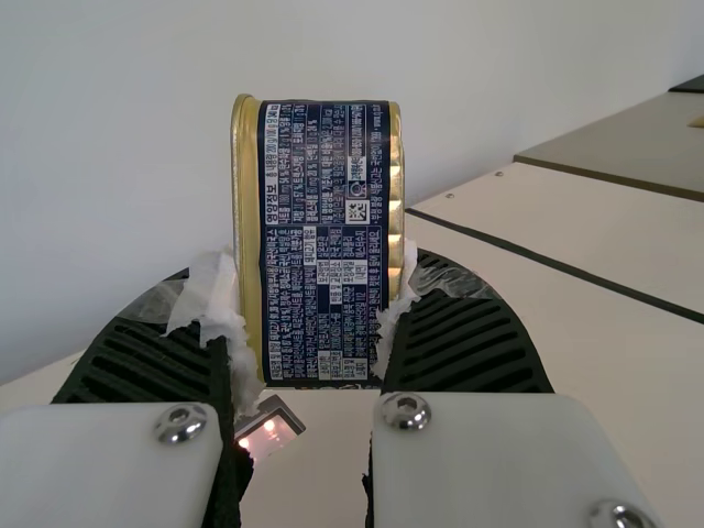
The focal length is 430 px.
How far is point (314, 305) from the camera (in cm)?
11.5
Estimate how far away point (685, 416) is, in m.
0.34
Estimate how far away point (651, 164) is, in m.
0.75
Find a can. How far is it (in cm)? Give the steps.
Location: (328, 242)
Edges: (317, 101), (323, 388)
Size in pixels = √((323 - 317)² + (388 - 101)²) = 287 px
Physical size ≈ 7.7 cm
Distance = focal length · physical size / size in pixels = 430 · 7.7 / 287 = 11.5 cm
